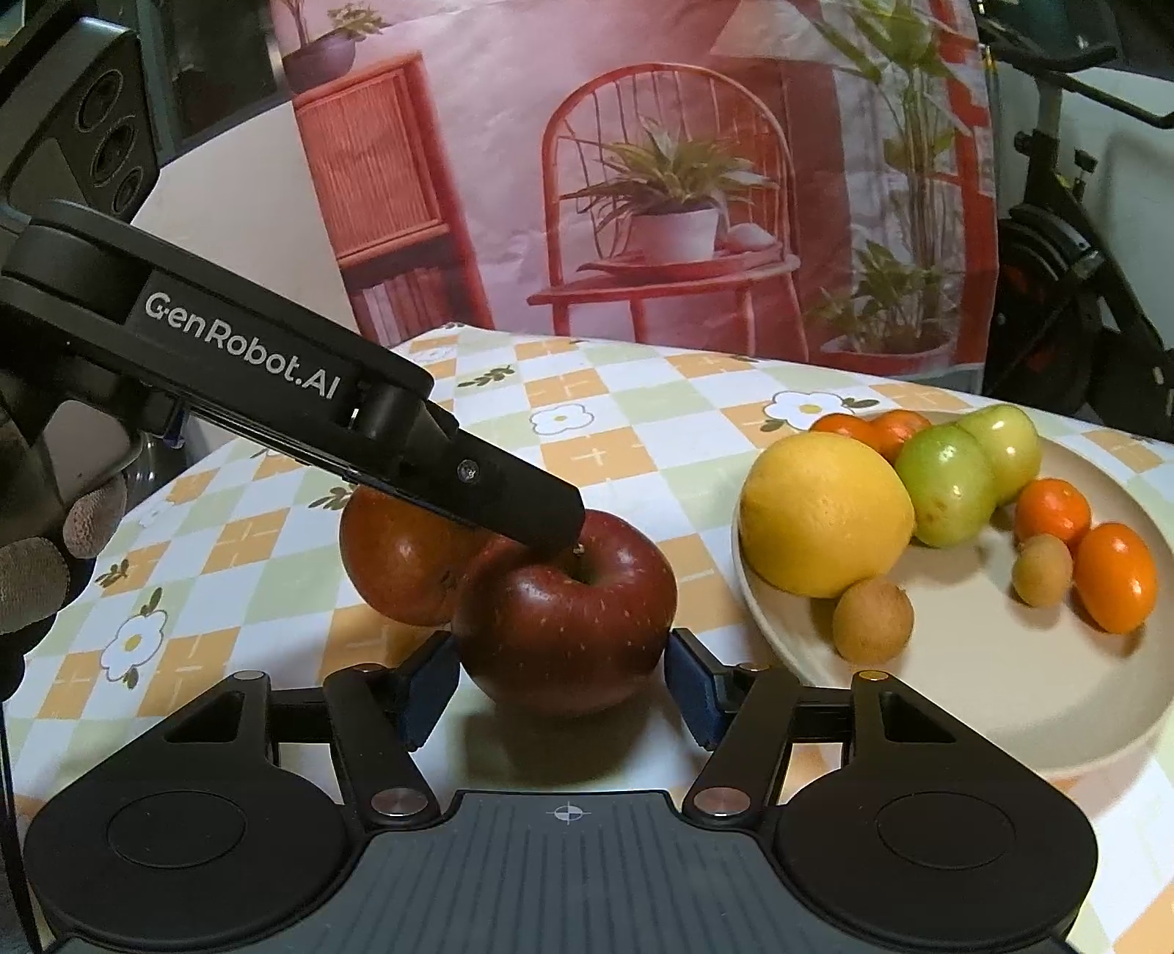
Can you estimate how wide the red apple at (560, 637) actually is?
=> It measures about 4 cm.
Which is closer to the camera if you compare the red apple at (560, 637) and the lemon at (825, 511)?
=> It's the red apple.
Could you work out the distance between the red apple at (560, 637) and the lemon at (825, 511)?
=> About 9 cm.
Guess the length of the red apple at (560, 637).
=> 6 cm.
